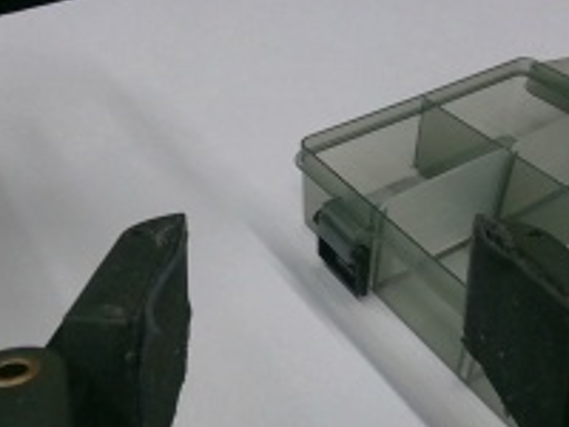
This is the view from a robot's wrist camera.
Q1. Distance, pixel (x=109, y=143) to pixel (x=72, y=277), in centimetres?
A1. roughly 9.3 cm

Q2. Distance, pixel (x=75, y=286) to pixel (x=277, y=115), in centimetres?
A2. roughly 14.4 cm

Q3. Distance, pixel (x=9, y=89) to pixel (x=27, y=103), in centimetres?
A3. roughly 2.3 cm

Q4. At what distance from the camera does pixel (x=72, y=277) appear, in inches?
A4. roughly 9.6 in

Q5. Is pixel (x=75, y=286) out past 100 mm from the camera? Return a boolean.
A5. true

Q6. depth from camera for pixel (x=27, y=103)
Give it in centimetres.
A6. roughly 34.6 cm

